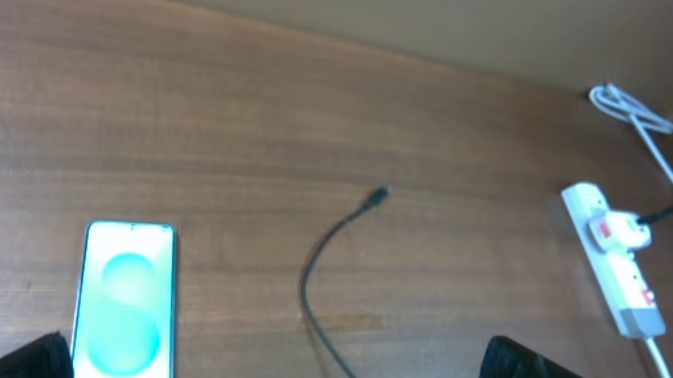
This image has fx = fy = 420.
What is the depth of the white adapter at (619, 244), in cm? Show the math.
Physical size: about 20.3 cm
Opposite edges: (593, 183), (658, 336)
Size in the image = sqrt((658 - 593)^2 + (336 - 183)^2) = 166 px
Depth = focal length * physical size / size in the image = 420 * 20.3 / 166 = 51.4 cm
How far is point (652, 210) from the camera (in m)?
0.655
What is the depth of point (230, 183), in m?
0.409
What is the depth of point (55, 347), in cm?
8.9
